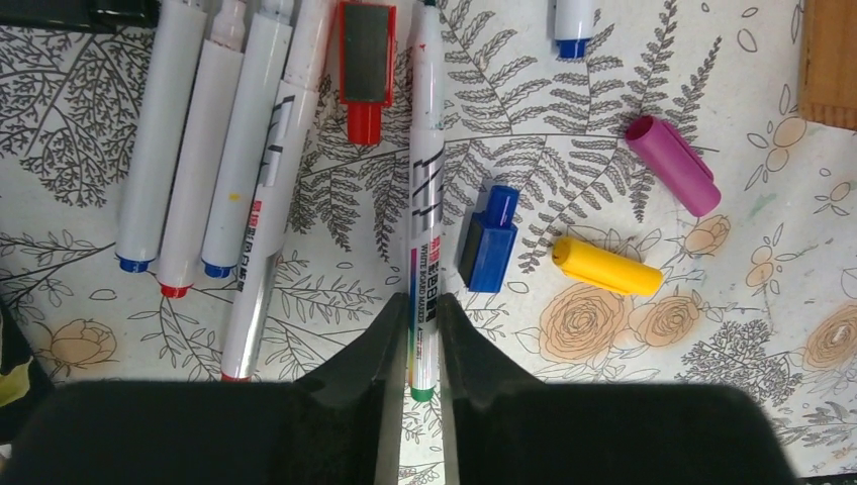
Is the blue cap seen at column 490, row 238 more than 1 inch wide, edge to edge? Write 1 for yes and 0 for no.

0

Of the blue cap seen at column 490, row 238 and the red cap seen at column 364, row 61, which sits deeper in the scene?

blue cap

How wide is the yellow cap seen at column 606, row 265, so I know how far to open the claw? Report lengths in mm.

13

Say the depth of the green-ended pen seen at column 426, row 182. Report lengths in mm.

125

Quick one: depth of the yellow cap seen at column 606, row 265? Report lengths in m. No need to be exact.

0.15

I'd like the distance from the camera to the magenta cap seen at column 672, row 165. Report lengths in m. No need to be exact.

0.14

